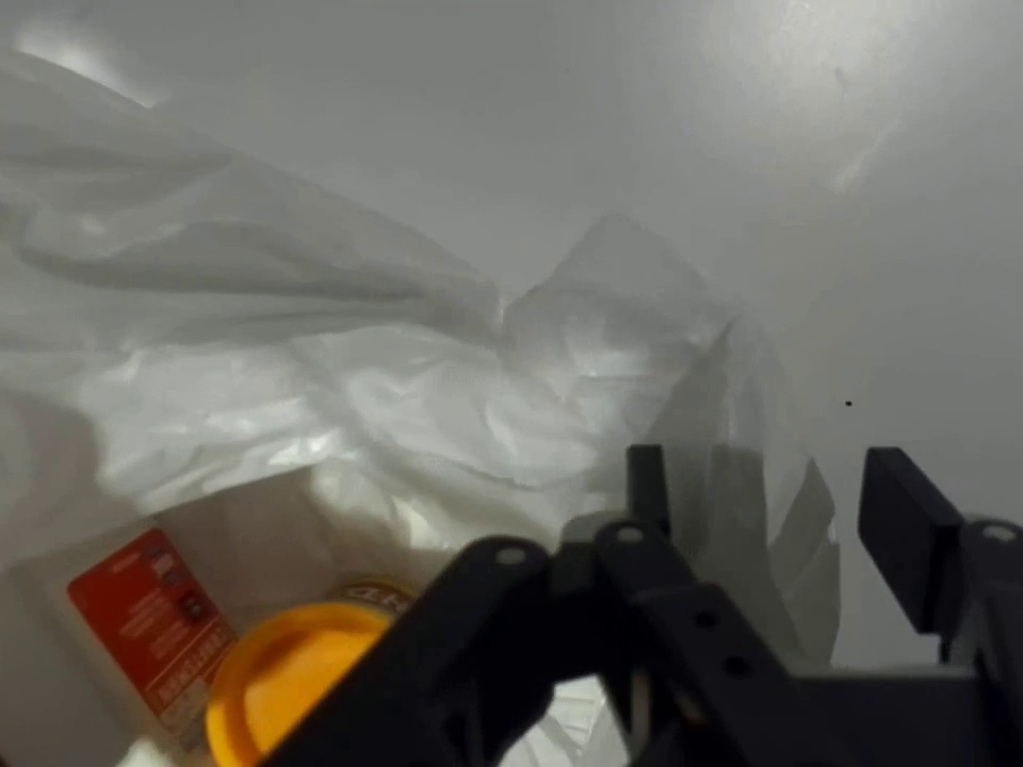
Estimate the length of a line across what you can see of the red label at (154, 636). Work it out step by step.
Real span ≈ 2.9 cm
Edge pixels: (117, 664), (208, 599)
Apparent span = √((208 − 117)² + (664 − 599)²) = 112 px
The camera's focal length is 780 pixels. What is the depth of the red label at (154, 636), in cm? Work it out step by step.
Distance = focal length × real span ÷ apparent span = 780 × 2.9 ÷ 112 = 20.2 cm
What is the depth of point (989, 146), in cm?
23.3
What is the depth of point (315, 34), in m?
0.216
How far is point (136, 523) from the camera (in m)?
0.209
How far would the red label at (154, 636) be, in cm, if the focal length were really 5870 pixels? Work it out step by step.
Distance = focal length × real span ÷ apparent span = 5870 × 2.9 ÷ 112 = 152.0 cm
